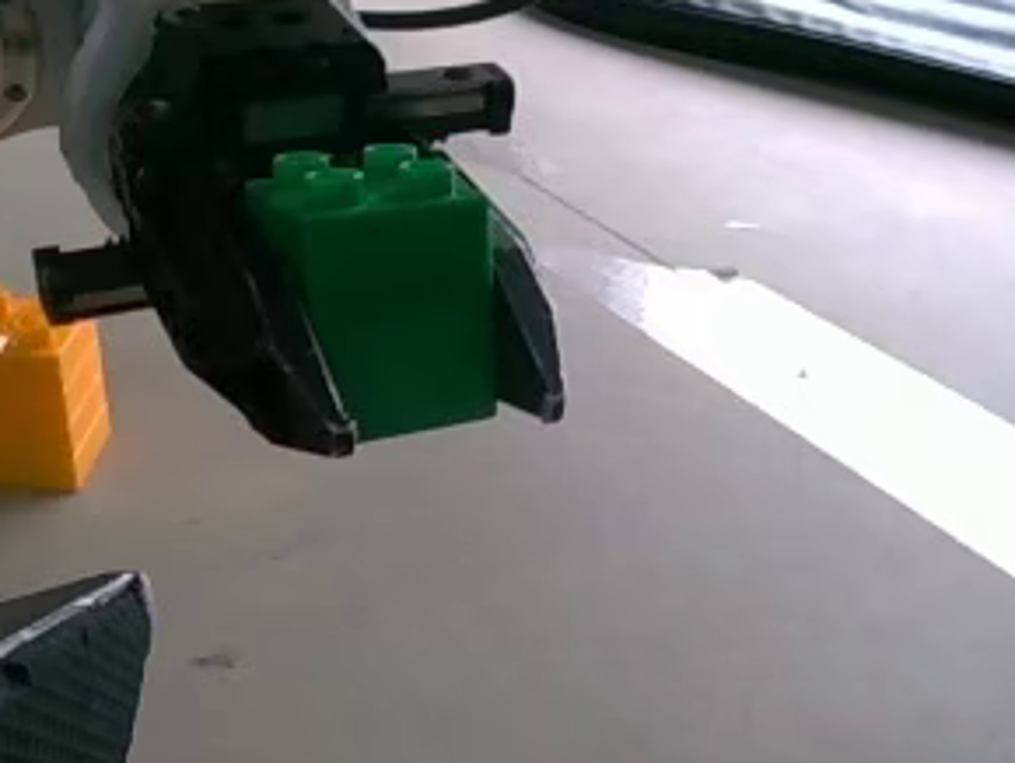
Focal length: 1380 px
- With x counting up from the image's left edge, would assigning the green cube at pixel (383, 239)'s x to the yellow cube at pixel (19, 379) by mistake give an x that is too small or too large?
- Too large
- Would the camera flash's light be weaker by the time it reached the green cube at pixel (383, 239) than at the yellow cube at pixel (19, 379)?
- No
- Would a hand coming straight in from the left edge of the frame pass the yellow cube at pixel (19, 379)'s horizontal position before reaching the green cube at pixel (383, 239)'s?
- Yes
- Which has less clearance from the photo's top edge, the green cube at pixel (383, 239) or the yellow cube at pixel (19, 379)?
- The green cube
